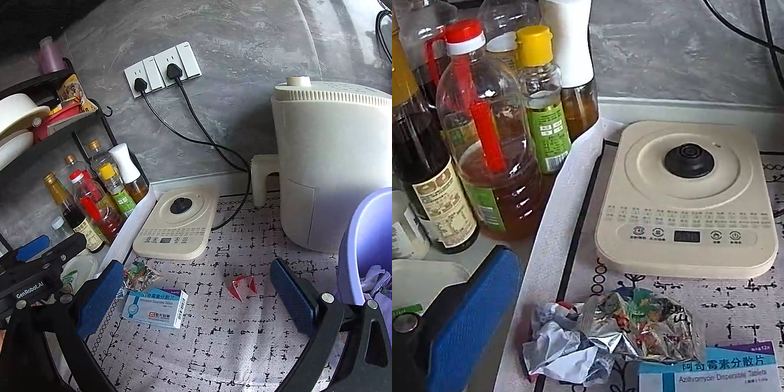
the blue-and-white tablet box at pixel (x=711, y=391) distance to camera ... 22.1 centimetres.
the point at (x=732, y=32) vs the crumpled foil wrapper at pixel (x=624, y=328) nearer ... The crumpled foil wrapper at pixel (x=624, y=328).
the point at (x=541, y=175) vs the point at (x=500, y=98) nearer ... The point at (x=500, y=98).
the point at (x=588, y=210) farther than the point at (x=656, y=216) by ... 5.5 centimetres.
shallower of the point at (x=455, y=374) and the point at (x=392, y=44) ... The point at (x=455, y=374).
